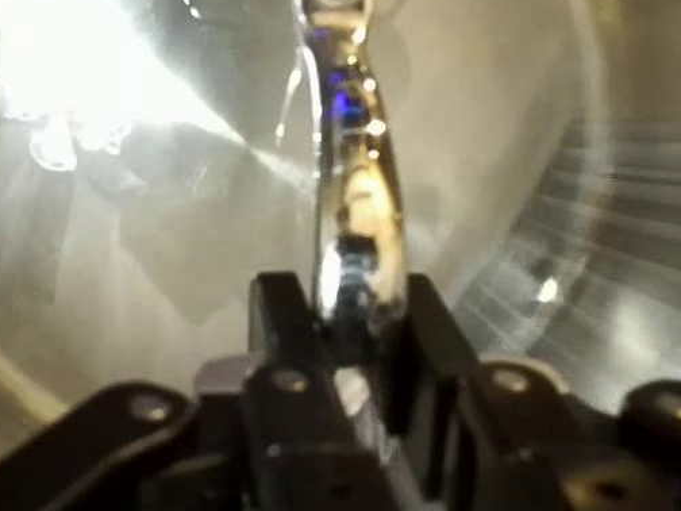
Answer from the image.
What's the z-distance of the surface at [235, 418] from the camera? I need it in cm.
12.8
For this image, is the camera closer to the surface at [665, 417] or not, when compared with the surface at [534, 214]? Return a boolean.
true
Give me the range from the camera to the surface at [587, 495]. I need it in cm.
10.2
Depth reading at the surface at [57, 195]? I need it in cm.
30.5
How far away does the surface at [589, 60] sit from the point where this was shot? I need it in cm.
31.1
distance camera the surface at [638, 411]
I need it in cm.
12.7
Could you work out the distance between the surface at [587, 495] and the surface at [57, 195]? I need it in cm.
23.6
